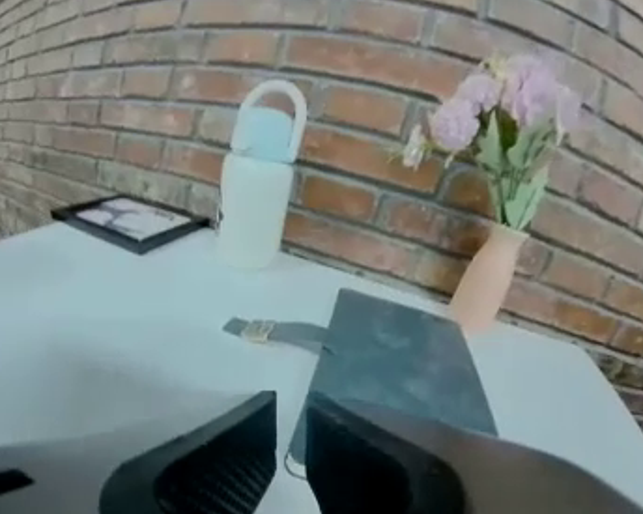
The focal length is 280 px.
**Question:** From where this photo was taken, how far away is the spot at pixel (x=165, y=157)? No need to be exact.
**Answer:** 42 cm

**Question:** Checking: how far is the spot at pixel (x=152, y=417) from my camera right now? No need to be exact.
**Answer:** 14 cm

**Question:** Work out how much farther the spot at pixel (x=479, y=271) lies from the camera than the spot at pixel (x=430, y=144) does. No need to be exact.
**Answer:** 7 cm

